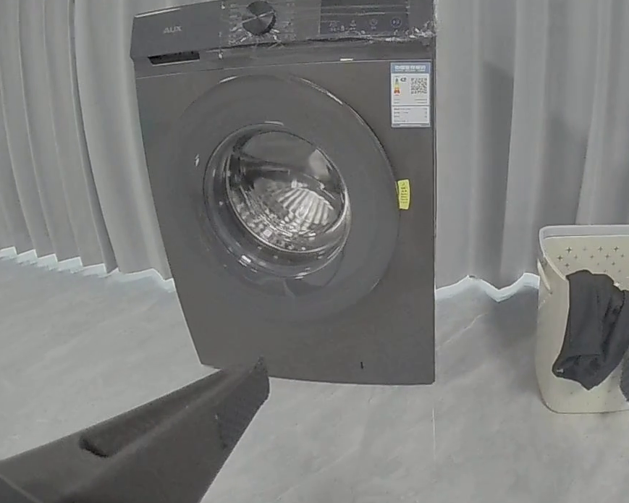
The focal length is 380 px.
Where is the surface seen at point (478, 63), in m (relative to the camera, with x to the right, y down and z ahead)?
(0.445, -0.531, 0.905)

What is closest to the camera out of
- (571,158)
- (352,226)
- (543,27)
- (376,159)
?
(376,159)

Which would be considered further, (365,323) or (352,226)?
(365,323)

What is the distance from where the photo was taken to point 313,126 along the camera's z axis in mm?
628

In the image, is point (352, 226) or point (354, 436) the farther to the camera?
point (354, 436)

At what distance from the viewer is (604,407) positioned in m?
0.64

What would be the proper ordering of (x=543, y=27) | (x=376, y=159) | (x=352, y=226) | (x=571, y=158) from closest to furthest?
(x=376, y=159)
(x=352, y=226)
(x=543, y=27)
(x=571, y=158)

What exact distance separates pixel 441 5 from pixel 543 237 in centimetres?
65.4

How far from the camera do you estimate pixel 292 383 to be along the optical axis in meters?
0.96

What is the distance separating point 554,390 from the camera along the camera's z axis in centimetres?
68.9

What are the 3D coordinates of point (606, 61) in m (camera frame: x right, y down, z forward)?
(0.779, -0.511, 0.729)

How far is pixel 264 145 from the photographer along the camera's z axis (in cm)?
78.9

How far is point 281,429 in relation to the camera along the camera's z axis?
0.84 meters

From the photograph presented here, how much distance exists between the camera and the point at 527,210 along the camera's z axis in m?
1.04

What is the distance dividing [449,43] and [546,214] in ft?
2.03

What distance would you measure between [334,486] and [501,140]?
94.3 cm

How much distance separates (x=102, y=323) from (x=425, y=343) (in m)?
1.07

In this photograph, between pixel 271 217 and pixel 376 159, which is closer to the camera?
pixel 376 159

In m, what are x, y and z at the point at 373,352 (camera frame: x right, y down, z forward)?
(0.124, 0.228, 0.844)

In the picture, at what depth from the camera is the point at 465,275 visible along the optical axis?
1.21 m

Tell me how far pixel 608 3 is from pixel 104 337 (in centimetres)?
180.1

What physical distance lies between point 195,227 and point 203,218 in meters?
0.03

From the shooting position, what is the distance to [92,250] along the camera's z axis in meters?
1.58
